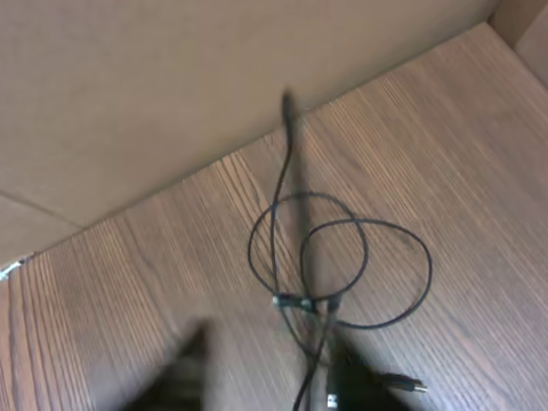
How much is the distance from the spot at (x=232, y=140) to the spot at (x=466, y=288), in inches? About 12.7 in, straight-line.
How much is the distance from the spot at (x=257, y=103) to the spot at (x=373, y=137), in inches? About 6.1 in, straight-line.
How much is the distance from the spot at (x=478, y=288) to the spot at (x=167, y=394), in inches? About 16.6 in, straight-line.
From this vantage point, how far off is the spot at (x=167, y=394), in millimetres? Close to 65 mm.
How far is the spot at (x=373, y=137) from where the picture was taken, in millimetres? Approximately 471 mm.
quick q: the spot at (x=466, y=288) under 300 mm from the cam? no
